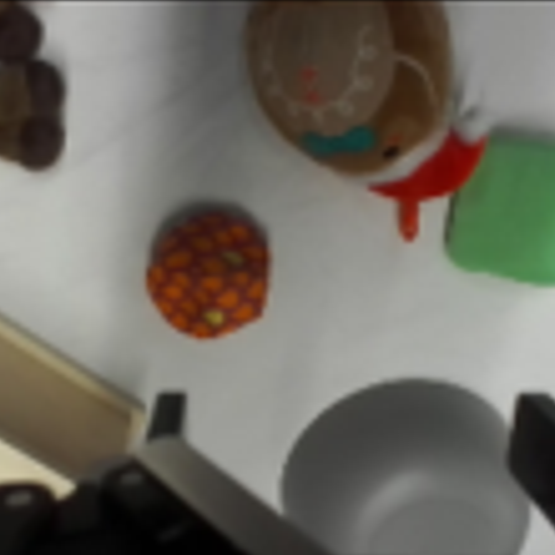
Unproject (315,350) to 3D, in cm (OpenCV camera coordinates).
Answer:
(2.5, 4.9, 40.6)

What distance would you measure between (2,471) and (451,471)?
28.4 cm

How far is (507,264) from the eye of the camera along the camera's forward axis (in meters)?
0.37

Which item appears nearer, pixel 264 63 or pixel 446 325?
pixel 264 63

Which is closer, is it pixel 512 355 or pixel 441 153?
pixel 441 153

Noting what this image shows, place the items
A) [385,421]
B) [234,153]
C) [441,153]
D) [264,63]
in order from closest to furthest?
[264,63]
[441,153]
[234,153]
[385,421]

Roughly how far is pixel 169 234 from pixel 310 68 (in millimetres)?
125

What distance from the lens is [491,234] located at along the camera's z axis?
366mm

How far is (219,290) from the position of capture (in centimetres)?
33.0

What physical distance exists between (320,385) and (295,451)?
2.06 inches

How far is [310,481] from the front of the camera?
414 mm

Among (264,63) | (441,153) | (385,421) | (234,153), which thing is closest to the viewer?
(264,63)

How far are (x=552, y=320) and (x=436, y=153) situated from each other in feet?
0.56

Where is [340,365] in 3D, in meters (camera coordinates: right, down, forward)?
(0.042, 0.060, 0.412)

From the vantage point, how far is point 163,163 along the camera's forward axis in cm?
35.8

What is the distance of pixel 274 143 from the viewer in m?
0.36

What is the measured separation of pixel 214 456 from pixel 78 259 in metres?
0.17

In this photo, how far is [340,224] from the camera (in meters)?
0.38

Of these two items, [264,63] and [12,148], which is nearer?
[264,63]

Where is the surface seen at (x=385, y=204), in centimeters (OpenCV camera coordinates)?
(6.5, -4.4, 38.1)

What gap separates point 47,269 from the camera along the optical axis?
0.37m

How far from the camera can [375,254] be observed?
0.39 meters

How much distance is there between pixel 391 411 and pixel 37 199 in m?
0.26
